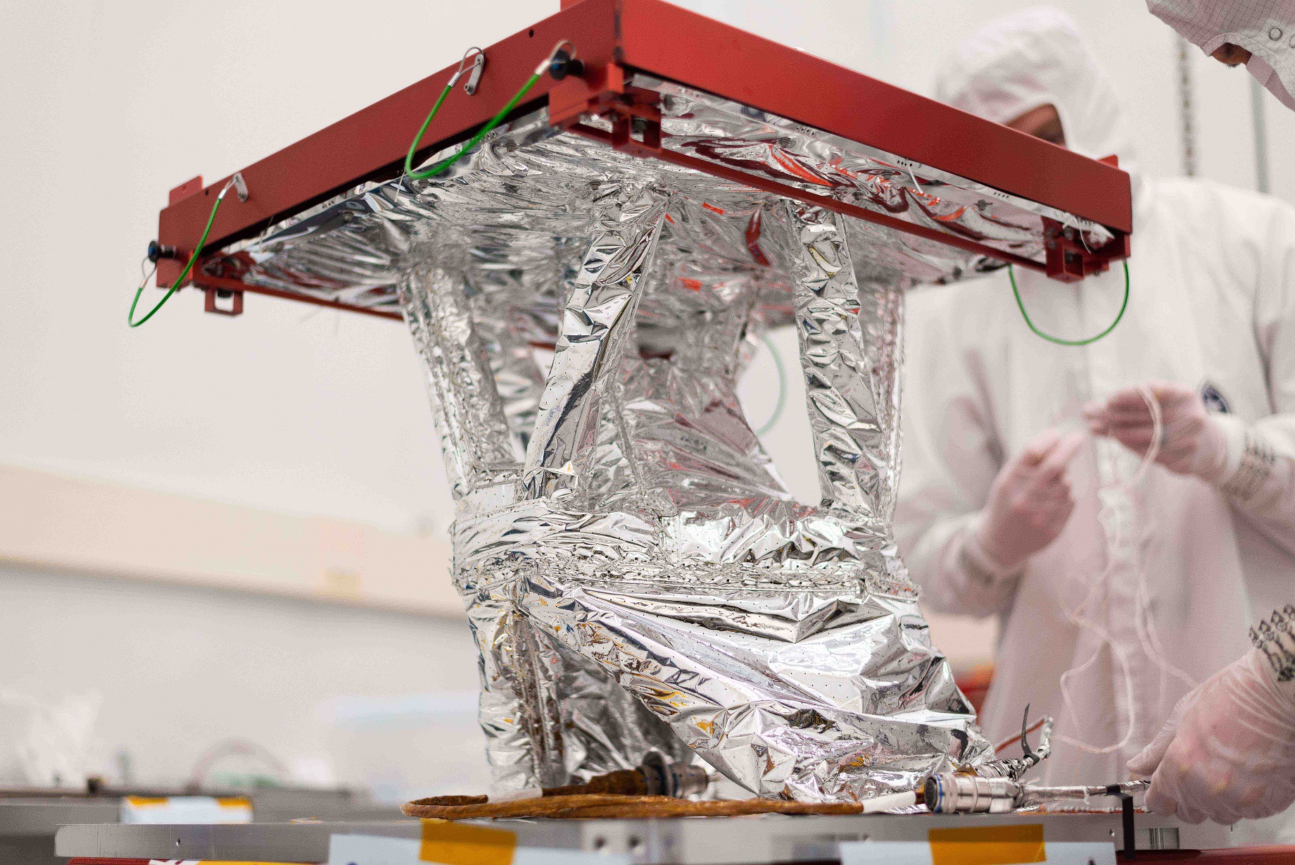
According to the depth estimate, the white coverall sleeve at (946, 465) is 2.20 metres from the camera.
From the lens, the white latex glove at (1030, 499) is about 1.90 metres away.
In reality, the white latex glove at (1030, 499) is 0.09 metres wide.
